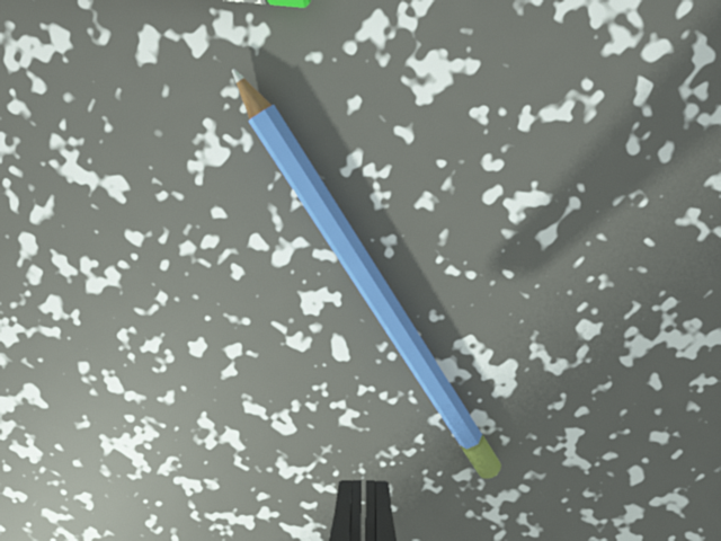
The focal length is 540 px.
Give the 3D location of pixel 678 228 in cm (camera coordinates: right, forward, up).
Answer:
(8.7, 14.7, 1.2)

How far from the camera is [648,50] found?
0.432ft

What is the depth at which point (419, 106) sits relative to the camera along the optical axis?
0.14m

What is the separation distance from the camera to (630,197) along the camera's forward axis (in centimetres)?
14.5

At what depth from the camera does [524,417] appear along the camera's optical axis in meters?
0.17

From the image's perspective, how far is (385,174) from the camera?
146 mm

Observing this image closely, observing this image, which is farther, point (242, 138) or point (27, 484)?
point (27, 484)

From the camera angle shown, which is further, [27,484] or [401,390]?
[27,484]

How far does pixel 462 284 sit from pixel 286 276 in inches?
2.01

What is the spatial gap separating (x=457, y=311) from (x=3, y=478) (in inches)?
6.68

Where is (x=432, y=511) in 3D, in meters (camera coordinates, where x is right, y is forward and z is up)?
(0.025, 0.187, -0.083)

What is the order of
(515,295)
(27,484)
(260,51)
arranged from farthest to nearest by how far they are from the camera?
(27,484), (515,295), (260,51)

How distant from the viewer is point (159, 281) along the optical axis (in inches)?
6.32

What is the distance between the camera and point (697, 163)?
0.14 meters

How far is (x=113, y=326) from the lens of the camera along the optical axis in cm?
16.7

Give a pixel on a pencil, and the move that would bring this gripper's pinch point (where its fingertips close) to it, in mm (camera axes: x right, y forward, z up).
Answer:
(365, 275), offset (1, 10, 54)

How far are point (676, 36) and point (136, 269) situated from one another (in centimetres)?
15.6

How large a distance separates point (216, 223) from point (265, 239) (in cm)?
1.4
